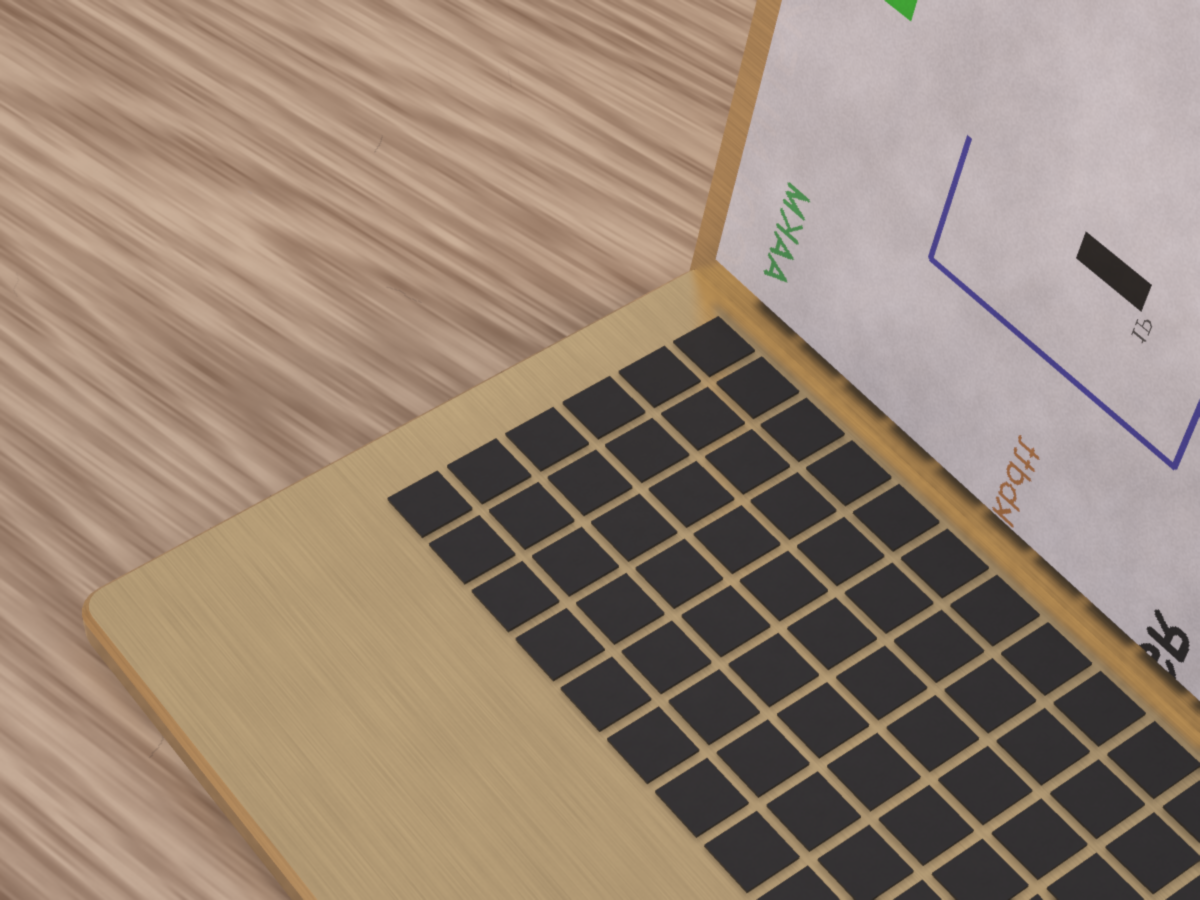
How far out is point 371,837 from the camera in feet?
2.124

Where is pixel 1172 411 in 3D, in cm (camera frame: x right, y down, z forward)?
(13.4, -0.9, 64.3)

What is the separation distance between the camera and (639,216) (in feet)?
2.638

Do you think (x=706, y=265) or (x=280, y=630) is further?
(x=706, y=265)

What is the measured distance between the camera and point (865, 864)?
643mm

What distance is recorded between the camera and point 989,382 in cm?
69.0

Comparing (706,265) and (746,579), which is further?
(706,265)

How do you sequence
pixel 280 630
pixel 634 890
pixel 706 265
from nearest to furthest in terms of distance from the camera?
pixel 634 890 < pixel 280 630 < pixel 706 265

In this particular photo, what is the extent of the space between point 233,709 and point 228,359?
0.130 m

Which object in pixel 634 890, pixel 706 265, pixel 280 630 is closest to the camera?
pixel 634 890

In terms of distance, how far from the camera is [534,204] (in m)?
0.807

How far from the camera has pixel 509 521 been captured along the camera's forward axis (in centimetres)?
71.0

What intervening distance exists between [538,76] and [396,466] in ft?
0.569

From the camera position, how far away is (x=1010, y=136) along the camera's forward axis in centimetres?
65.7

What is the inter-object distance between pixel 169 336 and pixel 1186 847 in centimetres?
31.4

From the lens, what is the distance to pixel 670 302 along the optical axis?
764 mm

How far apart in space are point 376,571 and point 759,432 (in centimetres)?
11.1

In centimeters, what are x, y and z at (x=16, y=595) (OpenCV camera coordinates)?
(-15.1, 3.8, 70.9)

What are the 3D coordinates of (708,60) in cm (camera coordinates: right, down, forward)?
(3.4, -12.1, 85.0)

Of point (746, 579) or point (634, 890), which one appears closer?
point (634, 890)

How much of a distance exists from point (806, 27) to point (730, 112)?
44mm

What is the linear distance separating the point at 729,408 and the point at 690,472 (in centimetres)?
2.5

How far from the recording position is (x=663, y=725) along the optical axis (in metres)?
0.669
